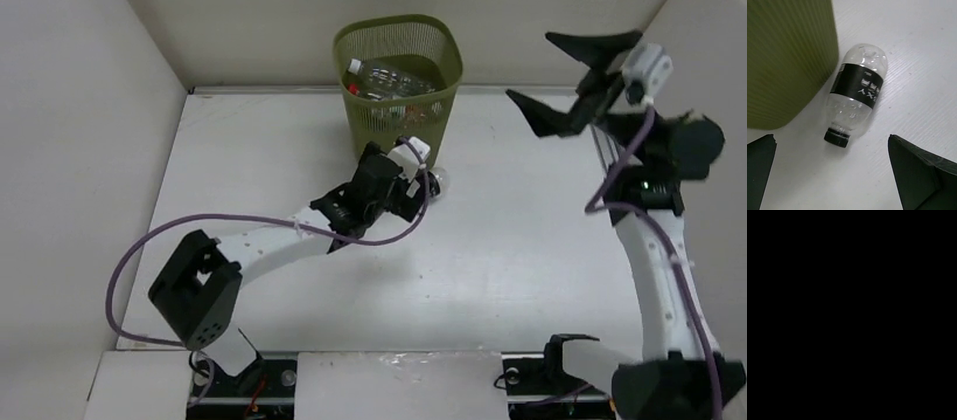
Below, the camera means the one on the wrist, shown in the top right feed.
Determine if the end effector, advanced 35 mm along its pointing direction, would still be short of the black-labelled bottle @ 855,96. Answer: yes
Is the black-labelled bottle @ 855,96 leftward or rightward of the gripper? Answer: right
